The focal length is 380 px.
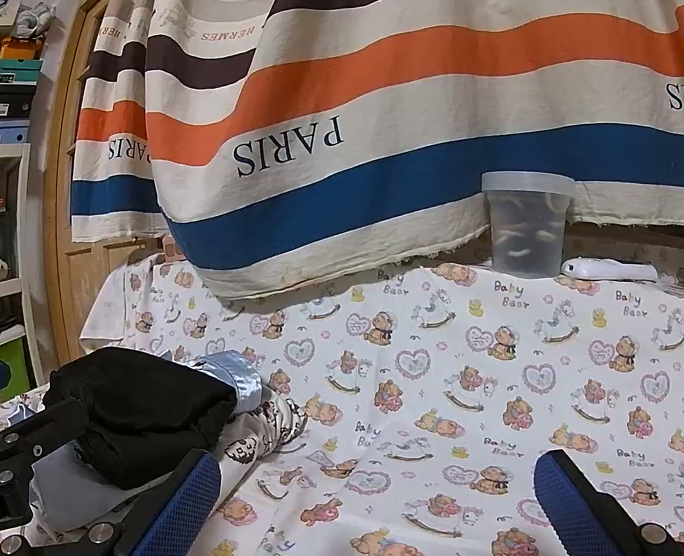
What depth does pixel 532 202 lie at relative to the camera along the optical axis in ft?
1.119

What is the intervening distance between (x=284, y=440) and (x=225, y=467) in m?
0.095

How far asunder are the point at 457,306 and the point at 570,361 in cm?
13.3

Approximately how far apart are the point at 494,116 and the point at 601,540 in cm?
44.7

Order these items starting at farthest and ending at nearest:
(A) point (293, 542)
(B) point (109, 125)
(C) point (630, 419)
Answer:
1. (B) point (109, 125)
2. (C) point (630, 419)
3. (A) point (293, 542)

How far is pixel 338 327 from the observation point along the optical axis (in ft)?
1.368

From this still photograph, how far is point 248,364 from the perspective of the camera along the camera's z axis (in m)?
0.367

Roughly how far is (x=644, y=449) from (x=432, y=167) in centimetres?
35.6

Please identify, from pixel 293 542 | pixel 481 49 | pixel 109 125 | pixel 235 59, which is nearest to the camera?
pixel 293 542

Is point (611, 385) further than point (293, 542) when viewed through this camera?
Yes

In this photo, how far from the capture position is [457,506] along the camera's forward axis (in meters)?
0.216

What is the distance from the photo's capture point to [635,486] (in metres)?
0.199

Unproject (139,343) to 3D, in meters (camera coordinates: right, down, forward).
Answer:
(-0.323, 0.090, 0.532)

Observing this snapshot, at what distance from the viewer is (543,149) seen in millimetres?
379

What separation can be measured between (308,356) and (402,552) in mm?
258

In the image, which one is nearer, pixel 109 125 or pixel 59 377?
pixel 59 377

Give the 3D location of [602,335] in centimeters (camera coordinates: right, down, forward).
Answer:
(26.0, 4.8, 31.2)

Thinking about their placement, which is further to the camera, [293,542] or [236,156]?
[236,156]

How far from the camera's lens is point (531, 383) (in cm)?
32.6

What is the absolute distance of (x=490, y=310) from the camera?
1.213ft

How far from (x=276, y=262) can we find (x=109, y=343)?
0.467m

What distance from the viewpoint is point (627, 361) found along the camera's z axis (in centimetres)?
29.5

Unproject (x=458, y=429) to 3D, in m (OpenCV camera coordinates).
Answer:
(0.109, 0.141, 0.323)
